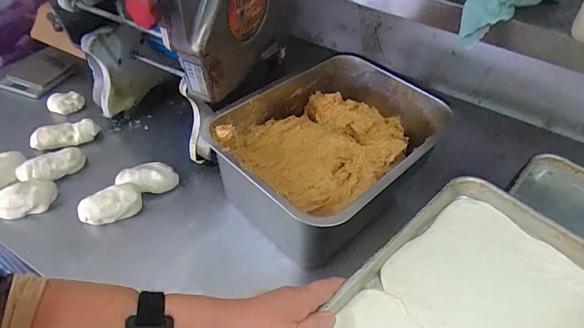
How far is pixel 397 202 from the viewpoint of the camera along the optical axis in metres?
0.678

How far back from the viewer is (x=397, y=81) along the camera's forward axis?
0.684 metres

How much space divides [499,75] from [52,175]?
91.0 centimetres

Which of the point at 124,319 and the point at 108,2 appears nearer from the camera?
the point at 124,319

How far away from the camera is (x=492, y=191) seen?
1.652 feet

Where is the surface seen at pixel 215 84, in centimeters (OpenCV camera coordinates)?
(-11.1, -11.5, 56.7)

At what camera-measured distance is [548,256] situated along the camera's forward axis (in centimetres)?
45.6

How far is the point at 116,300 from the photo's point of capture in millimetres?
310

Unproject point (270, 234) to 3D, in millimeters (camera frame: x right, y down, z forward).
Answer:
(-34, 110, 610)

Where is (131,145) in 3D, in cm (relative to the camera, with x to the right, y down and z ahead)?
(-31.9, -3.7, 78.1)

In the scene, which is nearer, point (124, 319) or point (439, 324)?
point (124, 319)

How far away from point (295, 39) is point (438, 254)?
0.762 meters

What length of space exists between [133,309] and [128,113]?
56.3cm

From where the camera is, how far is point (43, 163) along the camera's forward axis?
2.133 ft

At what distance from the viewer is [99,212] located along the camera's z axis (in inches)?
23.28

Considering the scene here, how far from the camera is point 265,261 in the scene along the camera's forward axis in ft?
2.041

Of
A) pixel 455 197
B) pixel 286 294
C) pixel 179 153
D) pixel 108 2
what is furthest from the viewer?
pixel 179 153

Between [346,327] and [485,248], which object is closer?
[346,327]

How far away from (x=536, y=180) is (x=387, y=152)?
22.9 cm

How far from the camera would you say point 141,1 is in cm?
46.4

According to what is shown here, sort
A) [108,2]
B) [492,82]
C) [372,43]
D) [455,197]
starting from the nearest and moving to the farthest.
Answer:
[455,197]
[108,2]
[492,82]
[372,43]

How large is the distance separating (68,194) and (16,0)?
51.9 cm

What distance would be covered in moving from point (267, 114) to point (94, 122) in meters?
0.330
